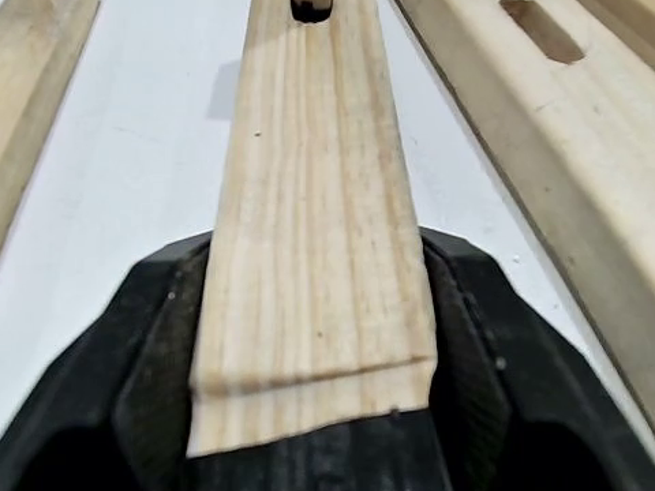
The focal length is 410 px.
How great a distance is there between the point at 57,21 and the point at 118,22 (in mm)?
23

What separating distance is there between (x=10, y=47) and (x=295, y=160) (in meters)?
0.11

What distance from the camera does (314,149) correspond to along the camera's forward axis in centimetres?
9.1

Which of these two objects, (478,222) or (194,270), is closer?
(194,270)

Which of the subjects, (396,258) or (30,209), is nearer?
(396,258)

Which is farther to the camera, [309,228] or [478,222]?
[478,222]

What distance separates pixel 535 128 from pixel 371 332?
62 millimetres

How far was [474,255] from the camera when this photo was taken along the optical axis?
2.87 inches

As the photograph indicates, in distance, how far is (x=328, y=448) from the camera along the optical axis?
0.06 meters

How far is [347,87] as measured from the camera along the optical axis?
10.1 centimetres

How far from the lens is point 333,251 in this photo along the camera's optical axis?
0.251 ft

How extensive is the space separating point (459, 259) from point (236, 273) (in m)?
0.04

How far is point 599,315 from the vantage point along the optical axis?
8.2cm

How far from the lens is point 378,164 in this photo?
3.44 inches

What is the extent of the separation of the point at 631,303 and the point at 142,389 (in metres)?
0.08

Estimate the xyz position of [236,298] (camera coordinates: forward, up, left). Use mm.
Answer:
(73, -9, 16)

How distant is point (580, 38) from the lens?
108mm

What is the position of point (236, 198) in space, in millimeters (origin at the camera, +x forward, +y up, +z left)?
(85, 10, 19)

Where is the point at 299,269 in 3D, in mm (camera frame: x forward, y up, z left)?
(75, -4, 5)

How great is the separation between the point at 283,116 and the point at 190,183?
3.3 centimetres

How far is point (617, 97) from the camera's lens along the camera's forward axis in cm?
9.4
